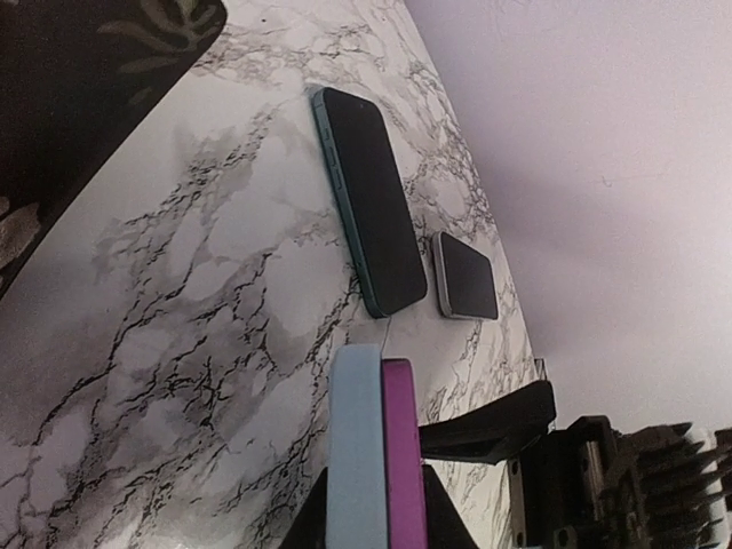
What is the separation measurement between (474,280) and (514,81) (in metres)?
0.35

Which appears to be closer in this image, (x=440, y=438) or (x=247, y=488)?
(x=247, y=488)

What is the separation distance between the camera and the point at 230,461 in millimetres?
129

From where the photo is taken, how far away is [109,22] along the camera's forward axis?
0.10 metres

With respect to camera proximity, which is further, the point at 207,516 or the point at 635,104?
the point at 635,104

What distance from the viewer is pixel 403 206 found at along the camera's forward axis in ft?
0.87

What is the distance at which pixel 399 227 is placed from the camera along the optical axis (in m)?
0.26

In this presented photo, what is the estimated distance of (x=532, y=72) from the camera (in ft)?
1.57

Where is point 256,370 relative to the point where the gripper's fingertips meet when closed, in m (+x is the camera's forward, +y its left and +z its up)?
(0.057, 0.048, 0.017)

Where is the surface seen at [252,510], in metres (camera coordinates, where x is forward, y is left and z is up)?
(0.129, 0.048, -0.090)

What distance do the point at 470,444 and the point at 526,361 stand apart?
38.7 centimetres

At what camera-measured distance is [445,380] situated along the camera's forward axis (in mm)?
288

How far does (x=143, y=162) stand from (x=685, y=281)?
685 mm

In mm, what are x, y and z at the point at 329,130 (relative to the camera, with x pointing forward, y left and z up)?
(212, 25, 88)

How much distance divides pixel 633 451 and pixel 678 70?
0.59 metres

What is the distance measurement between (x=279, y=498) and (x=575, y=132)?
573 millimetres

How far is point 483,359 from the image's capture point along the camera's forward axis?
0.37m

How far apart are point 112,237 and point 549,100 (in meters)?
0.57

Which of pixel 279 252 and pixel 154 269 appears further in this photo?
pixel 279 252

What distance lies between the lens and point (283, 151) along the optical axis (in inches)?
7.42

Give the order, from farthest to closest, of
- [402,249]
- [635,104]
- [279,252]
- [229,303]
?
[635,104] > [402,249] > [279,252] > [229,303]

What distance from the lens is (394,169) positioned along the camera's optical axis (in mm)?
265

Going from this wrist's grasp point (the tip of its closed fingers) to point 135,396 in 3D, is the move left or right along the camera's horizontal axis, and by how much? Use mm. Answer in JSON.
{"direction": "left", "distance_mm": 78}

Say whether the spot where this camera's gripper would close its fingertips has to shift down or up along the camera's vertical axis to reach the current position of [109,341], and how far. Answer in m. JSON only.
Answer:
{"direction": "up", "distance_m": 0.034}

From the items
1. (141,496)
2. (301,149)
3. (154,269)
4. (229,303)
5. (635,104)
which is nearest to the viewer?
(141,496)

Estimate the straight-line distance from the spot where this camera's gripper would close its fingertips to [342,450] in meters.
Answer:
0.03

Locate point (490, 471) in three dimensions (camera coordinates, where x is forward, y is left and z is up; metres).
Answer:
(0.335, -0.114, -0.185)
